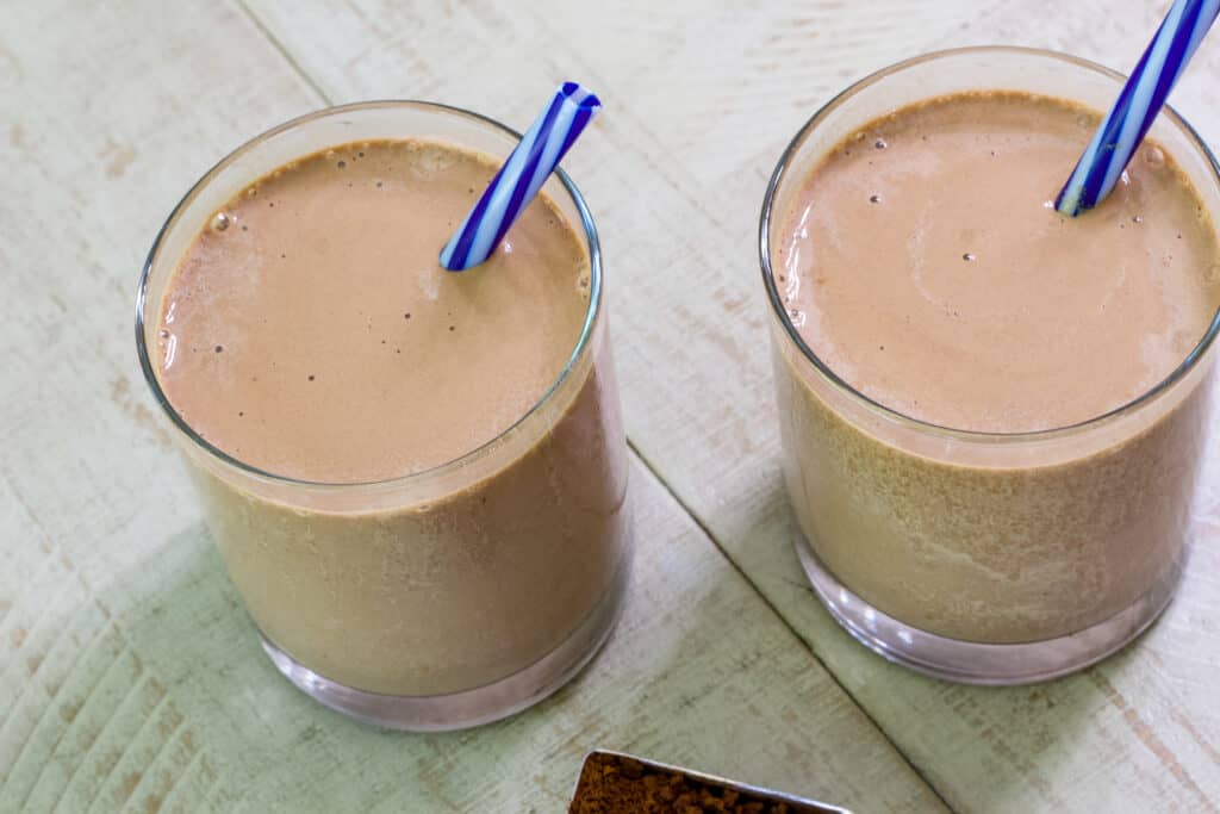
The physical width of the glass rim at (424, 472) comes out to 8 cm.
The glass tumbler at (434, 536) is roughly 8 cm across.
The blue striped straw at (520, 176) appears at a camera distance of 46 cm.
Looking through the camera, the glass rim at (424, 472) is about 45 cm away.
